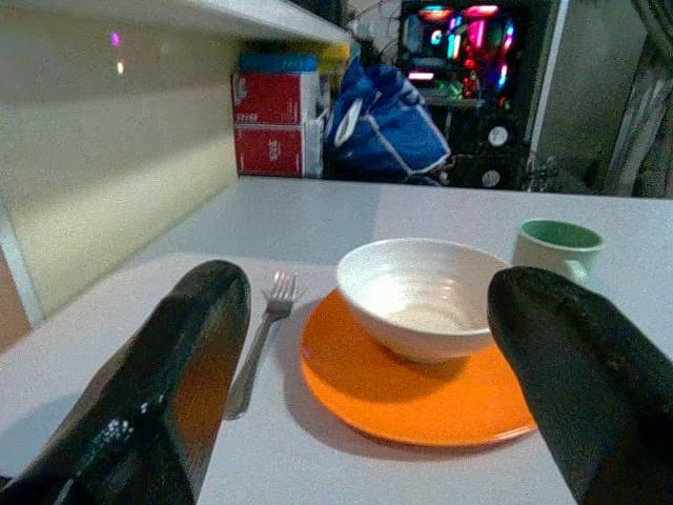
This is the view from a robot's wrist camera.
pixel x=27, y=245 to the bowl located at x=419, y=296 straight line: 37.9 cm.
pixel x=205, y=307 to pixel x=188, y=364 straight line: 1.3 cm.
pixel x=349, y=97 to pixel x=57, y=210 straight line: 61.1 cm.
pixel x=269, y=340 to pixel x=383, y=73 straight line: 70.1 cm.
